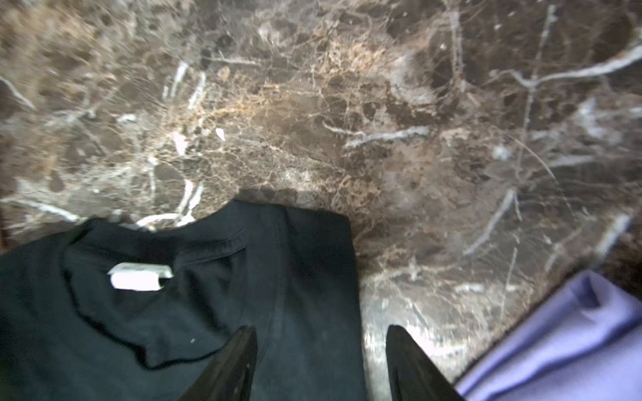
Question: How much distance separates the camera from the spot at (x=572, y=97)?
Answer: roughly 11.4 centimeters

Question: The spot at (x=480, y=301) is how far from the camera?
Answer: roughly 12.8 centimeters

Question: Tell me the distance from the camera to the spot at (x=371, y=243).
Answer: roughly 13.7 centimeters

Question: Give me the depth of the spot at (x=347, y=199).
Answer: roughly 13.8 centimeters

